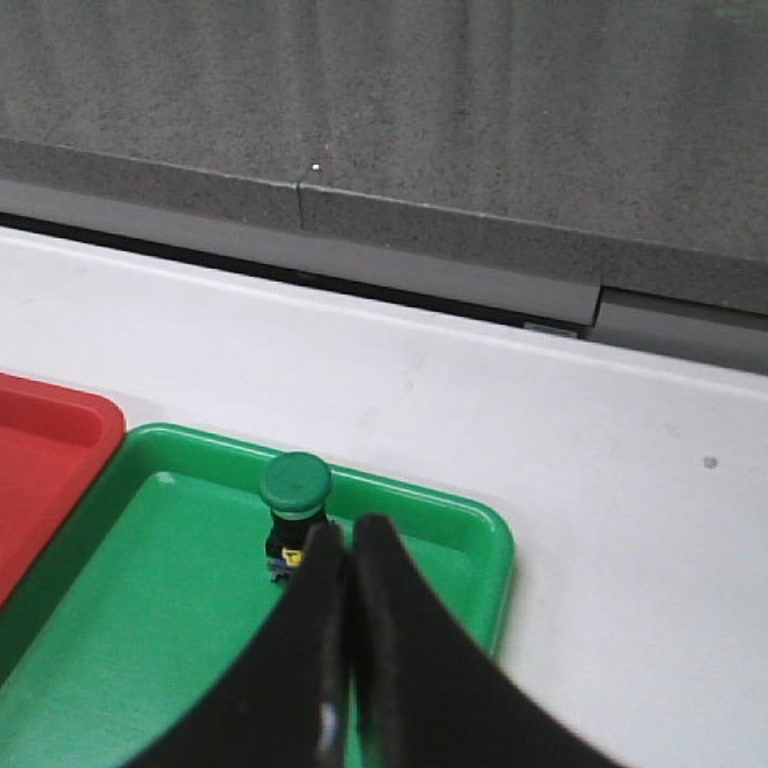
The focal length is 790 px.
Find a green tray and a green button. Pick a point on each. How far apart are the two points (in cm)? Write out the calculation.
Green tray: at (101, 663), depth: about 41.2 cm
Green button: at (296, 479), depth: about 39.8 cm
Difference across the image: about 14.1 cm
Depth difference = 41.2 - 39.8 = 1.4 cm
Distance = sqrt(difference across the image^2 + depth difference^2) = sqrt(14.1^2 + 1.4^2) = 14.2 cm
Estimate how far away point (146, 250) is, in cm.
69.1
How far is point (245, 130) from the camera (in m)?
0.636
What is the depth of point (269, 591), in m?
0.440
